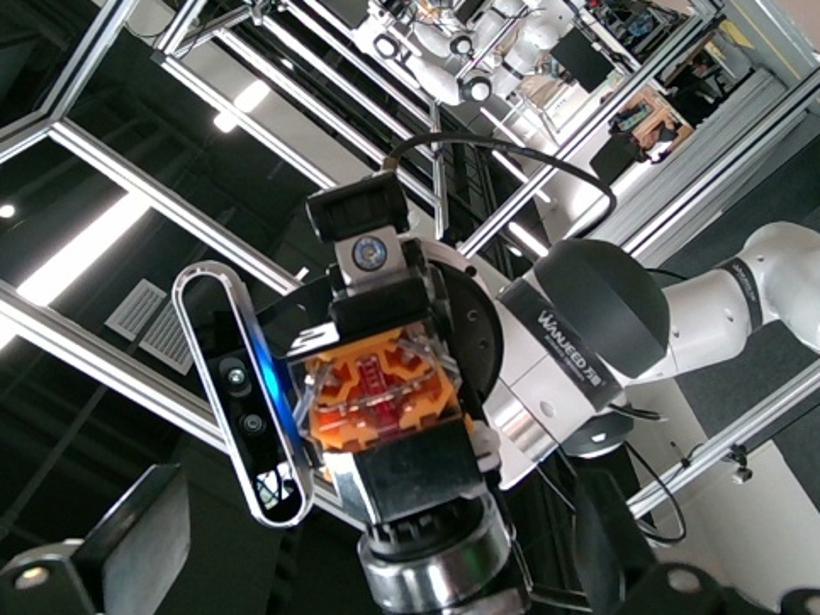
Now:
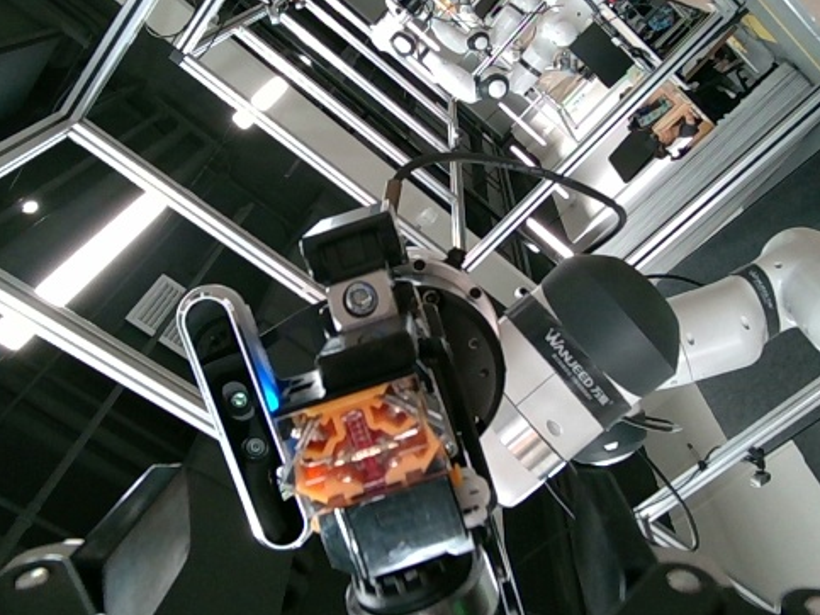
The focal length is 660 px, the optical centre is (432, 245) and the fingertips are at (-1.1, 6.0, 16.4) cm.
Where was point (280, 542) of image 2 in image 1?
[279, 520]
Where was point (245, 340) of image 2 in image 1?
[242, 316]
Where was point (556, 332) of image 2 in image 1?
[548, 313]
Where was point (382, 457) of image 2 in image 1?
[396, 403]
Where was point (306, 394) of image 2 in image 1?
[319, 341]
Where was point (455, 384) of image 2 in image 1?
[456, 353]
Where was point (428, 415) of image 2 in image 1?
[442, 359]
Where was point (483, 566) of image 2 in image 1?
[493, 515]
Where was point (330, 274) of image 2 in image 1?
[336, 233]
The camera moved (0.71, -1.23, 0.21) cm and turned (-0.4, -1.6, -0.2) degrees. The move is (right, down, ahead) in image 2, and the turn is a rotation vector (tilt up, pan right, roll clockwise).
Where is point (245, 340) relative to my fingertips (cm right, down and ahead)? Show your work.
Match in image 1: (242, 316)
Lens distortion: small
Corrected for the turn = (242, 316) rotated by (0.4, 1.6, 0.2) degrees = (262, 310)
Disparity in y = 310 - 340 = -30 px
Pixels from centre = 310 - 245 = 65 px
Depth = (focal length * move down - pixels from centre * move ahead) / disparity = (660 * (-1.23) - 65 * 0.21) / (-30) = (-811.8 - 13.65) / (-30) = -825.45 / (-30) = 27.5 cm
Right of the camera = (x - centre x) * depth / focal length = (245 - 432) * 27.5 / 660 = -7.8 cm
Down from the camera = (y - centre y) * depth / focal length = (340 - 245) * 27.5 / 660 = 4.0 cm
Offset = (right, down, depth) - fingertips = (-7.8, 4.0, 27.5) - (-1.1, 6.0, 16.4) = (-6.7, -2.0, 11.1) cm
Between the fingers? no
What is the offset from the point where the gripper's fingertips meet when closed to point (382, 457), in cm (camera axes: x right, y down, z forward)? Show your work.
Match in image 1: (396, 403)
Lens distortion: small
Corrected for the turn = (396, 403) rotated by (0.4, 1.6, 0.2) degrees = (414, 398)
Disparity in y = 398 - 457 = -59 px
Pixels from centre = 398 - 245 = 153 px
Depth = (focal length * move down - pixels from centre * move ahead) / disparity = (660 * (-1.23) - 153 * 0.21) / (-59) = (-811.8 - 32.13) / (-59) = -843.93 / (-59) = 14.3 cm
Right of the camera = (x - centre x) * depth / focal length = (382 - 432) * 14.3 / 660 = -1.1 cm
Down from the camera = (y - centre y) * depth / focal length = (457 - 245) * 14.3 / 660 = 4.6 cm
Offset = (right, down, depth) - fingertips = (-1.1, 4.6, 14.3) - (-1.1, 6.0, 16.4) = (0.0, -1.4, -2.1) cm
Between the fingers? maybe
